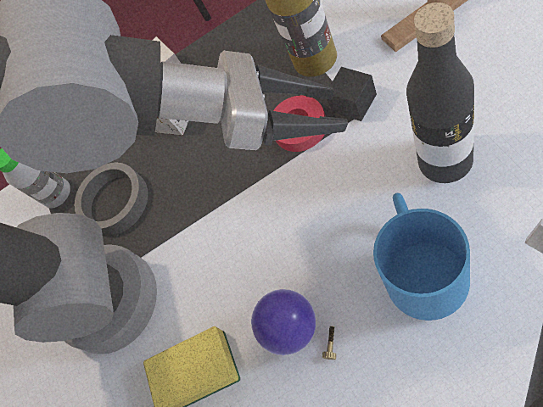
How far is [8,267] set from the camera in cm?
51.1

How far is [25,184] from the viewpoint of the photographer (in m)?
0.72

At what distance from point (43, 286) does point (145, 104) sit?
0.795 feet

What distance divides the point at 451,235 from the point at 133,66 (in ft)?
1.09

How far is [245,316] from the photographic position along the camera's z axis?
2.057 feet

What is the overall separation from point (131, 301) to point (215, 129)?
0.834 ft

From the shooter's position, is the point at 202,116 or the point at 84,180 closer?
the point at 202,116

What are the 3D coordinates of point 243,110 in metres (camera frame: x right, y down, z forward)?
(-0.021, -0.070, 0.417)

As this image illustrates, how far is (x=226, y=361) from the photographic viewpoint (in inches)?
22.97

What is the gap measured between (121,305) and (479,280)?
39.2 centimetres

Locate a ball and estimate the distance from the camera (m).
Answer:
(283,321), 0.543 m

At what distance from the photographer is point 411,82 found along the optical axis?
1.649 ft

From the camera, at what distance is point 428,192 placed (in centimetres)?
62.1

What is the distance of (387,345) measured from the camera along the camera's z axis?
566 mm

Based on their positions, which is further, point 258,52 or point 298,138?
point 258,52

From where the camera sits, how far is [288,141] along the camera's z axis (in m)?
0.68

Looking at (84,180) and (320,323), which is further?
(84,180)

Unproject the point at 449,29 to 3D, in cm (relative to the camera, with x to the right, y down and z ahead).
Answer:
(13.7, -13.4, 42.8)
